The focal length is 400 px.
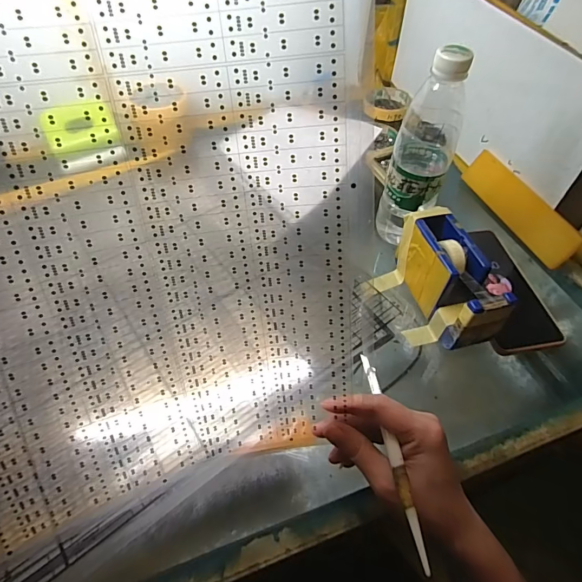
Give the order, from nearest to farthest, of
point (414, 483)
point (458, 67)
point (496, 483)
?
point (414, 483), point (458, 67), point (496, 483)

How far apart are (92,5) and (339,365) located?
25.8 cm

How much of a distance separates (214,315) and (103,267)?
0.08m

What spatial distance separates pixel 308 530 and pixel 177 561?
4.04 inches

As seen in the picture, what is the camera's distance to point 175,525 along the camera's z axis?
33.2 centimetres

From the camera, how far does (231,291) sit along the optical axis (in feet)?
0.86

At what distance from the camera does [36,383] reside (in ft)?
0.80

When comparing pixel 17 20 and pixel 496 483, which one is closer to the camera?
pixel 17 20

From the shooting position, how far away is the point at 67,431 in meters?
0.26

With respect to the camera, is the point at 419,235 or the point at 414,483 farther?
the point at 419,235

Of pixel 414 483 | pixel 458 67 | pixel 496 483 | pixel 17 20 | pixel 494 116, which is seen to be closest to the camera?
pixel 17 20

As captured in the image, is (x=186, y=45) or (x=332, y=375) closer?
(x=186, y=45)

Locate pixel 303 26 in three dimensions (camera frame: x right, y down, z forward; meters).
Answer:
(0.006, -0.131, 0.187)

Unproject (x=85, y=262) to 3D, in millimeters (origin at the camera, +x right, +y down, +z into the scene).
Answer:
(-119, -18, 230)

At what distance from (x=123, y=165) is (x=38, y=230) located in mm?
58

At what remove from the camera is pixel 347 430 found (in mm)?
323

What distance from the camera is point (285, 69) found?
197mm

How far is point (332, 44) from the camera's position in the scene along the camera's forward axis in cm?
19.1

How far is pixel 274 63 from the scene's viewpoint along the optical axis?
0.20 meters

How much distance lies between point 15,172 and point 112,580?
0.29 meters

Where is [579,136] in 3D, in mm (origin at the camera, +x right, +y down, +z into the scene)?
(320, -174, 436)

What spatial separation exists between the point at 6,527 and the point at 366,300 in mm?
362

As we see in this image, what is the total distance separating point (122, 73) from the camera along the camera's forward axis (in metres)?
0.19
